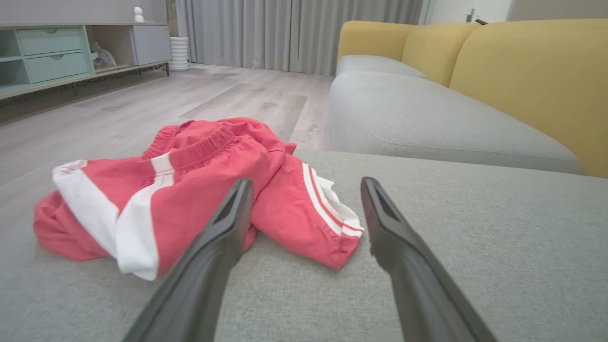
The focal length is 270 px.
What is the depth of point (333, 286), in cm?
20.1
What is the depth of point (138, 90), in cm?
217.2
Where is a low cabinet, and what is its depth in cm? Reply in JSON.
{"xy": [53, 60], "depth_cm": 152.9}
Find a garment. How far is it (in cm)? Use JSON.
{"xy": [195, 191], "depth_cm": 19.4}
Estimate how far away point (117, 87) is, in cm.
217.8
